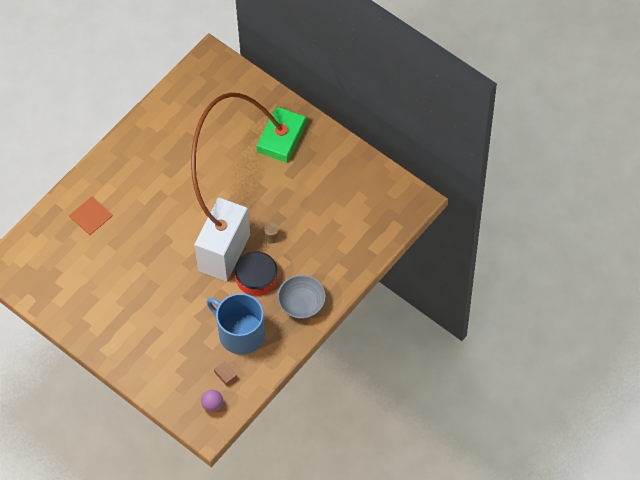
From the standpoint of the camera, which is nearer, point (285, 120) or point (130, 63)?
point (285, 120)

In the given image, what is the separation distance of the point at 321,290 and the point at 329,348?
91.2 cm

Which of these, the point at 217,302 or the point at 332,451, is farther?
the point at 332,451

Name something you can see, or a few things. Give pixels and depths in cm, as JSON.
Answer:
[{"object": "tile", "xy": [90, 215], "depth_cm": 404.4}, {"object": "can", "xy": [256, 273], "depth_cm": 394.0}]

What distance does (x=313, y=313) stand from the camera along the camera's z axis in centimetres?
390.2

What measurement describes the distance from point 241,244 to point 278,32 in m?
0.54

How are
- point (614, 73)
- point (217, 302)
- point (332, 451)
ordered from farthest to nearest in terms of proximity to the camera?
point (614, 73) → point (332, 451) → point (217, 302)

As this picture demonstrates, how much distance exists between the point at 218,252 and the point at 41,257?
0.39 meters

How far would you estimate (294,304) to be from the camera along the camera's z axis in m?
3.94

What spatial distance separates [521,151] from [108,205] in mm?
1404

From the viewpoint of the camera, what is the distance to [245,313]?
393.3 centimetres

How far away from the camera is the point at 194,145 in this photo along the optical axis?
3.84 m

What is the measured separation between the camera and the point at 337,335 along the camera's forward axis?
4.84m

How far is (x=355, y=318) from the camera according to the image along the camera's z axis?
4865mm

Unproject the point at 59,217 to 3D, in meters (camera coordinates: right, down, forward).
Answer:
(-0.531, -0.046, 4.046)

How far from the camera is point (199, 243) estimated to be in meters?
3.88

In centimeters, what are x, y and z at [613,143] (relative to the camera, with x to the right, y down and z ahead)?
(75.3, -24.8, 508.7)

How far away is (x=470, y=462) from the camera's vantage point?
4.68 metres
